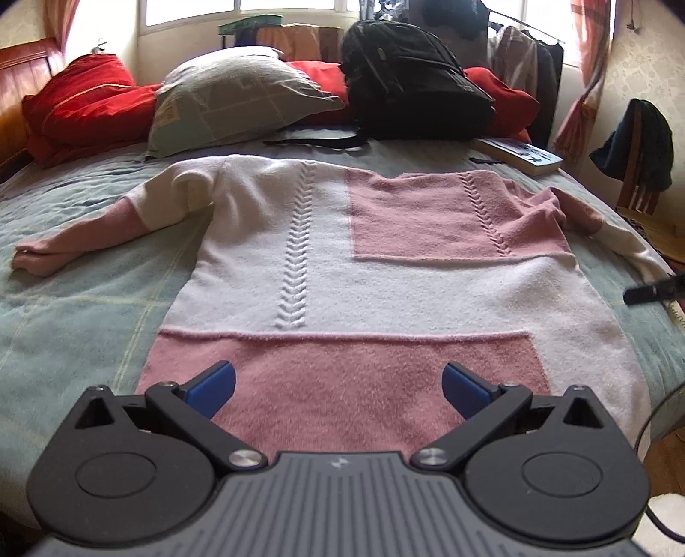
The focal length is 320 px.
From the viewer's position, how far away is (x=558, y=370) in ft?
0.68

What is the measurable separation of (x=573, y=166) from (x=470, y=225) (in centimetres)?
202.4

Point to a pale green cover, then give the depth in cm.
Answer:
(77,309), 22.6 cm

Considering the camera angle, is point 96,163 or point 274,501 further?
point 96,163

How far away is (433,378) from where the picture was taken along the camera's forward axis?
20.5cm

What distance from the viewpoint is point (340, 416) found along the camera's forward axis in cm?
18.1

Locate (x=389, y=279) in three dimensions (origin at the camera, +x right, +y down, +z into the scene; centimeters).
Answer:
(4.4, -0.8, 27.9)

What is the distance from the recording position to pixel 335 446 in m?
0.17

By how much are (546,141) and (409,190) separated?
1.97m

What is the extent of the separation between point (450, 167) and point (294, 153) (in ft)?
0.98

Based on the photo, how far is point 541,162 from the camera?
2.164 ft

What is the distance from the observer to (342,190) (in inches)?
15.27

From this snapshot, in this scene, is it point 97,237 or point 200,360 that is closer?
point 200,360

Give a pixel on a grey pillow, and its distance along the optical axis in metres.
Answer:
(240, 99), 0.590 metres

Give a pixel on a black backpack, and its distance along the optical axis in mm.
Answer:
[415,82], 559 mm

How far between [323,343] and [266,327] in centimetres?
4.3

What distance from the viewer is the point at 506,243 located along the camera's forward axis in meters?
0.34

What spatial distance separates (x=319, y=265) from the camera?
288 mm

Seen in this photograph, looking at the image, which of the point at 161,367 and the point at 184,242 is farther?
the point at 184,242

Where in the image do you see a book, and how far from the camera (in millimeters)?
[518, 155], 649 millimeters

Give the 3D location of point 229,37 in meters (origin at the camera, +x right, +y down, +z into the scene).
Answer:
(-0.684, -1.565, 1.440)
